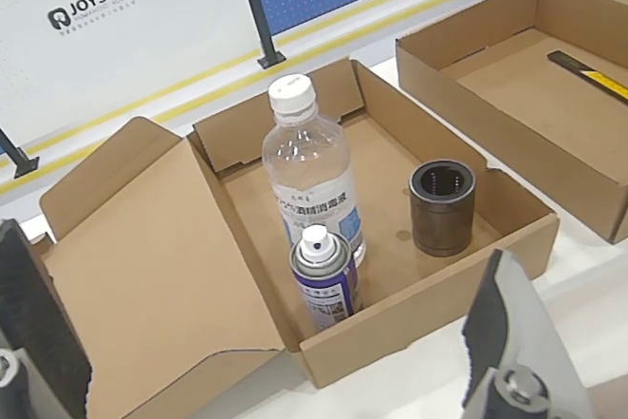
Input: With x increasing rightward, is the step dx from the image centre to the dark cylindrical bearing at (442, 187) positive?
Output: Yes.
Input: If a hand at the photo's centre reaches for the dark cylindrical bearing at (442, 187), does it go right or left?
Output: Right.
